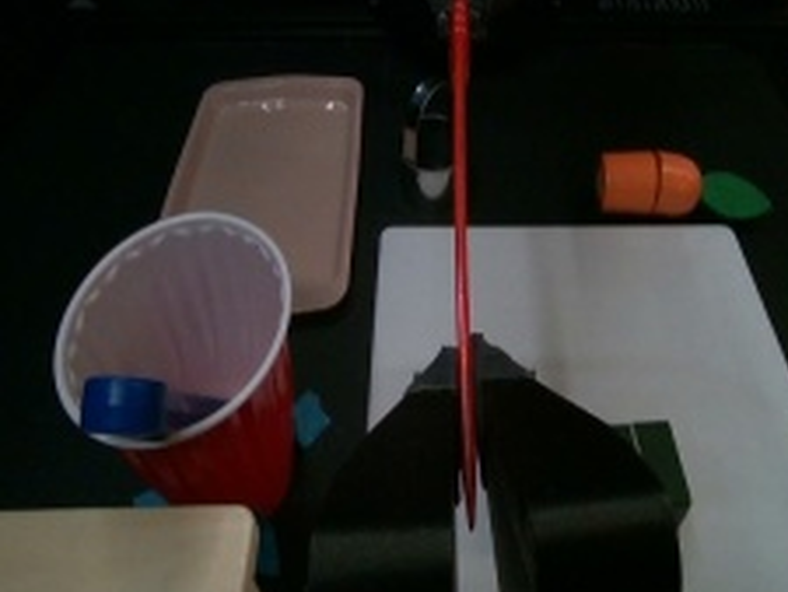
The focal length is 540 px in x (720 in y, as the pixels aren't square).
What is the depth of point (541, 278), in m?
0.406
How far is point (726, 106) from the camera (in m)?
0.537
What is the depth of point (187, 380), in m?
0.318
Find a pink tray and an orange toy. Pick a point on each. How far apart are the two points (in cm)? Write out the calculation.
Pink tray: pixel (281, 159), depth ≈ 49.8 cm
Orange toy: pixel (642, 180), depth ≈ 43.2 cm
Gap across the image ≈ 31.1 cm
Depth gap = 49.8 - 43.2 = 6.6 cm
Straight-line distance = √(gap across the image² + depth gap²) = √(31.1² + 6.6²) = 31.8 cm
